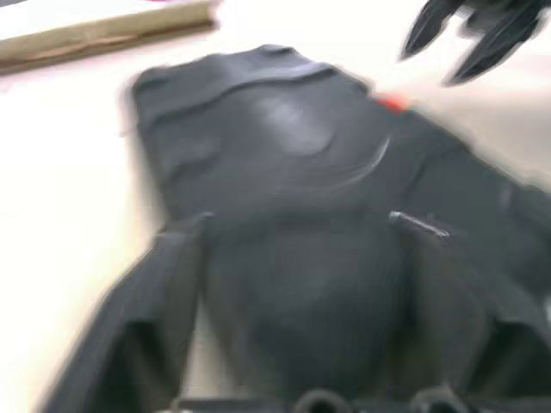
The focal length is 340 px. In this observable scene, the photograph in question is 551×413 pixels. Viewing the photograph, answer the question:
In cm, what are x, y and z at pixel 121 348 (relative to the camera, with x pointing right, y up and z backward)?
(-2.8, -2.5, -6.2)

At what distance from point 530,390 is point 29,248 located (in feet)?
0.757

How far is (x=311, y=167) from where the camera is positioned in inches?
5.94

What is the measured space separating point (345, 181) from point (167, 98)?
0.118 meters

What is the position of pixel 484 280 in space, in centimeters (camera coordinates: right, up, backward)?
(4.5, -1.5, -7.2)

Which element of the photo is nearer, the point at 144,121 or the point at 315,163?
the point at 315,163

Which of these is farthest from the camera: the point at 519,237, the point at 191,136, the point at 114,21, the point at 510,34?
the point at 114,21

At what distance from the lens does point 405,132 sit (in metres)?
0.169

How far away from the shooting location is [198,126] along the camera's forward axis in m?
0.182

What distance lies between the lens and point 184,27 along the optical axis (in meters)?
0.497

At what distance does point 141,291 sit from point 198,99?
0.499 ft

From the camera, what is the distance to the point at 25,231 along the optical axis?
0.204 meters

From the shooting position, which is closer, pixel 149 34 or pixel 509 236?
pixel 509 236

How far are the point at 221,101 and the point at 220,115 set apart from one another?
1.3 centimetres

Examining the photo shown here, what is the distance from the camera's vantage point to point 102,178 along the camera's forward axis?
240 mm

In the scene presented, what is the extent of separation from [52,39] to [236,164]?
1.390 feet

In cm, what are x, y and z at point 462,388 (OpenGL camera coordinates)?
(4.0, -3.8, -7.2)

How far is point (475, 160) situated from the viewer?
159 millimetres

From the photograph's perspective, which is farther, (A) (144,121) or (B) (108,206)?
(B) (108,206)

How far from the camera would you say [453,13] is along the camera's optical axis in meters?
0.239

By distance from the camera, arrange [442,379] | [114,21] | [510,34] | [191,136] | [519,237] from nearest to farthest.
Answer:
[442,379] < [519,237] < [191,136] < [510,34] < [114,21]

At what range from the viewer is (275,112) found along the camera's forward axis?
0.612ft

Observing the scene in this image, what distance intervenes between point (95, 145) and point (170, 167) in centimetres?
15.1
